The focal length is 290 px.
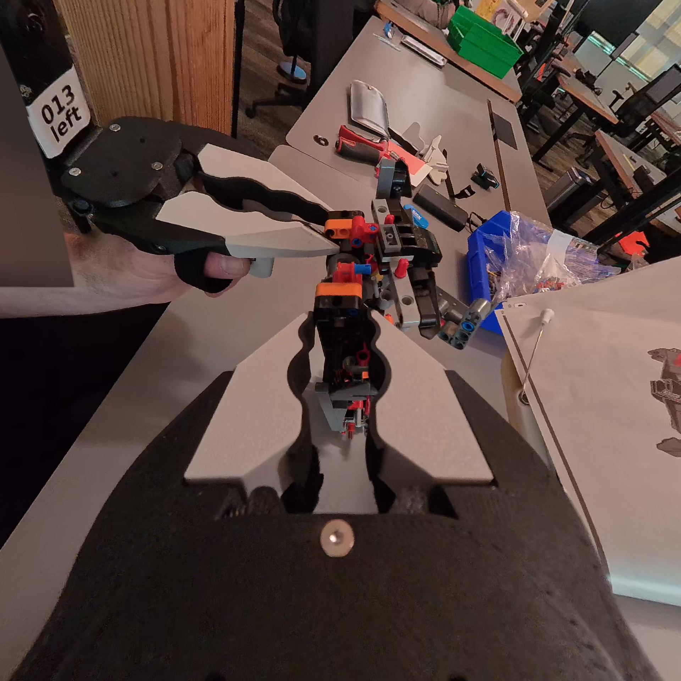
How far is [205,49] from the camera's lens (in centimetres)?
43.8

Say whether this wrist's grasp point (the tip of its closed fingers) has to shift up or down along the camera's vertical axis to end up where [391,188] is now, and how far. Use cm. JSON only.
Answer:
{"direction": "up", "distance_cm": 7.8}

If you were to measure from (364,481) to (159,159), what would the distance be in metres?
0.338

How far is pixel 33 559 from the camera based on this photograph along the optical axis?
0.702 ft

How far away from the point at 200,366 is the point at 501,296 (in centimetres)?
48.2

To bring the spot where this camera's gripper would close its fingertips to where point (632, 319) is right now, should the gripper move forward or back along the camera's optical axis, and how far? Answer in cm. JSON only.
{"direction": "forward", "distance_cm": 7.3}

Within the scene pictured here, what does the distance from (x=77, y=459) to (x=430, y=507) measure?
1.037 ft

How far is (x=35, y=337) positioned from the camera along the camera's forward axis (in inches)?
11.64

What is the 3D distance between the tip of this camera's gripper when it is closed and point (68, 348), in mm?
322

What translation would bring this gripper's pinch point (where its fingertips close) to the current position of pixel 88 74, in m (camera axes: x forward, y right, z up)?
(0.295, -0.395, 0.402)

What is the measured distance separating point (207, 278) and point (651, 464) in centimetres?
28.6

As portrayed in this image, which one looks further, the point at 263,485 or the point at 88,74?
the point at 88,74

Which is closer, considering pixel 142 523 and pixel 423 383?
pixel 142 523

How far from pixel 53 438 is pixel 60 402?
0.111ft

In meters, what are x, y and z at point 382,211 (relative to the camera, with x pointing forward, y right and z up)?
(0.172, 0.025, 0.077)

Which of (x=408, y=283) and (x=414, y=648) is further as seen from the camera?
(x=408, y=283)

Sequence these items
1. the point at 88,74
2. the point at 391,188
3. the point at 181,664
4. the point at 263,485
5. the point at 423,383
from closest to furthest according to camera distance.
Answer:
the point at 181,664
the point at 263,485
the point at 423,383
the point at 391,188
the point at 88,74

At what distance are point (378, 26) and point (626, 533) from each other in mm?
1715

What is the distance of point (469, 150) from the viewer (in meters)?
0.898

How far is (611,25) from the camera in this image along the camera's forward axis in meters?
4.412

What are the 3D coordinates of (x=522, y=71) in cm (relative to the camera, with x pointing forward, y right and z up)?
(331.7, 211.9, 311.9)

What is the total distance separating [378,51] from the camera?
102.5cm

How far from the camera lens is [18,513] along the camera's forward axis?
9.40 inches

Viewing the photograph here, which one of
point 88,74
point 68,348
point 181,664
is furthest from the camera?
point 88,74

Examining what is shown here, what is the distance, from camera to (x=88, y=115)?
0.168m

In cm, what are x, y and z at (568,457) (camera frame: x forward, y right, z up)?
(17.8, 14.2, -7.3)

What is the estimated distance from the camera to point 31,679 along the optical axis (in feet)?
0.126
